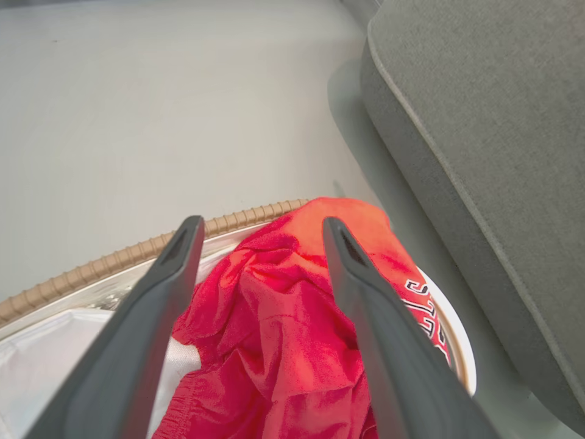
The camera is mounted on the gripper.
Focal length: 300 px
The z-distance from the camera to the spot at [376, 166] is 46 cm.
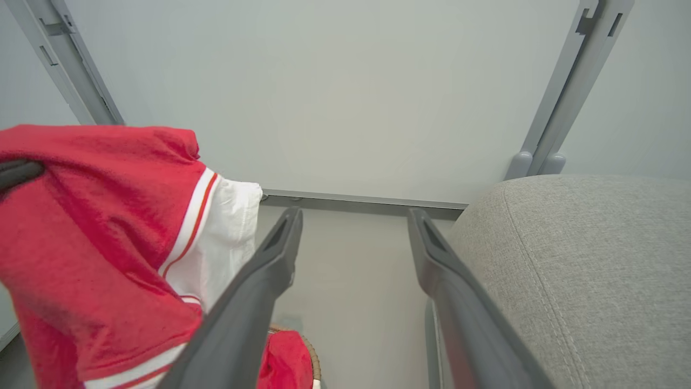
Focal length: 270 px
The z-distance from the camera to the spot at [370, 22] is 45 cm.
